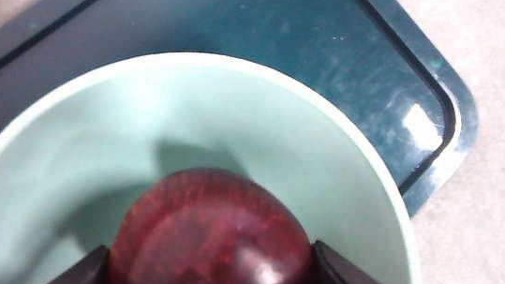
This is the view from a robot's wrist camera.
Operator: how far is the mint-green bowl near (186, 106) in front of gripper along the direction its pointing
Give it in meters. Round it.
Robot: approximately 0.03 m
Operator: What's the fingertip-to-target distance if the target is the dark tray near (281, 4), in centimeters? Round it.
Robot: approximately 12 cm
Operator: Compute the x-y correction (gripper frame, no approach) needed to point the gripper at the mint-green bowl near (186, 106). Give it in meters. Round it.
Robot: left 0.01 m, then up 0.04 m
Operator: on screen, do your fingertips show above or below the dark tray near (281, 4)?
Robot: below
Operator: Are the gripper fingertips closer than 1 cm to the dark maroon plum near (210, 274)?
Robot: no
